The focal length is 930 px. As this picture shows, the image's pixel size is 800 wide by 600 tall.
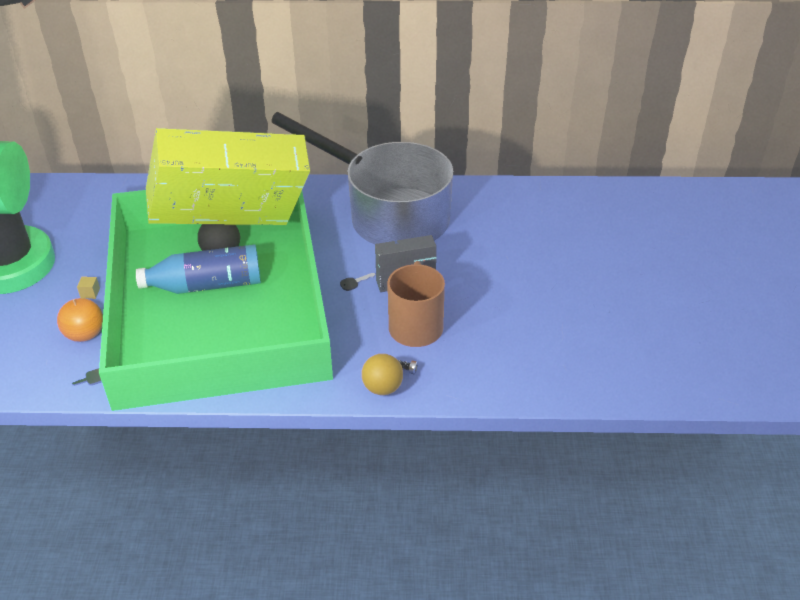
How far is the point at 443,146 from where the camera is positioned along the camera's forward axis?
1853 mm

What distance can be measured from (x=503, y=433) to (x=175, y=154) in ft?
4.558

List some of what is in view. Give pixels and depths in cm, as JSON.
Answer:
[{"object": "key", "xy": [353, 282], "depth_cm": 143.4}, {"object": "cube", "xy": [88, 287], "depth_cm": 140.1}]

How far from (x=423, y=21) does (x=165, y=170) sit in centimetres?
62.9

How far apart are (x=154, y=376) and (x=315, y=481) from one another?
1152 mm

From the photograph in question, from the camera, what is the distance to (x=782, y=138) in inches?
71.76

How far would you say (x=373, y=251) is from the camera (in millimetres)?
1494

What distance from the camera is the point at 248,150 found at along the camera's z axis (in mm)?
1325

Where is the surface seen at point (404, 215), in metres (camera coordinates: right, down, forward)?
(0.007, -0.132, 1.451)

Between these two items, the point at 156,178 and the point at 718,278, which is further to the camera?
the point at 718,278

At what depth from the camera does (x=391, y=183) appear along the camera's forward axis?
160.7 centimetres

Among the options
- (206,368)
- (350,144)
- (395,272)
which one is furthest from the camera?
(350,144)

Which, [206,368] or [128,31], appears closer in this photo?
[206,368]

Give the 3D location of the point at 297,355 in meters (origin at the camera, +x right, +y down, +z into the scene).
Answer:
(-0.137, 0.074, 1.244)

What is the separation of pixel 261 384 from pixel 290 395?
0.042m

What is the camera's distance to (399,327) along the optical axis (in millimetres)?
1318

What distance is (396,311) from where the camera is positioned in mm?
1302

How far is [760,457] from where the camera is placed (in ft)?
7.727
